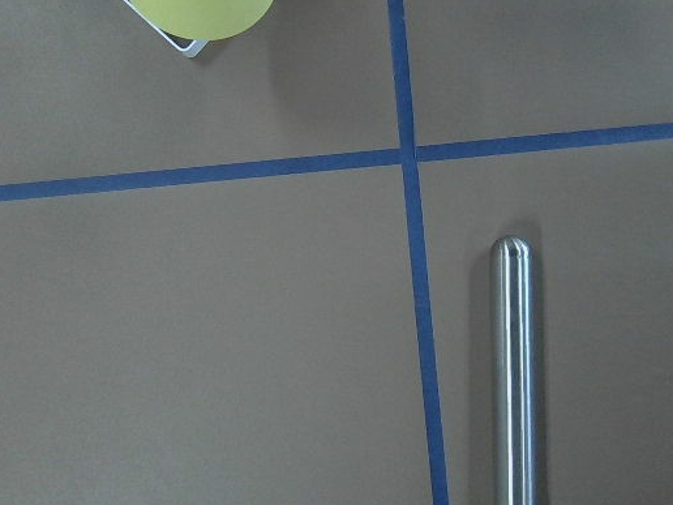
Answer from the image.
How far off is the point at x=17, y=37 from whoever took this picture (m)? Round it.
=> 0.38 metres from the camera.
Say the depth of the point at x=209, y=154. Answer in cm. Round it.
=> About 38 centimetres from the camera.
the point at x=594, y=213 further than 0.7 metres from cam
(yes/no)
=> no
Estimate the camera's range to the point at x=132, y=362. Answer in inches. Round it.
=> Its depth is about 15 inches.
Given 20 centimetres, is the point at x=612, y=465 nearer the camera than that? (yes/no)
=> no
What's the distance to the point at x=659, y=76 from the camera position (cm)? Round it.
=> Around 36 centimetres.
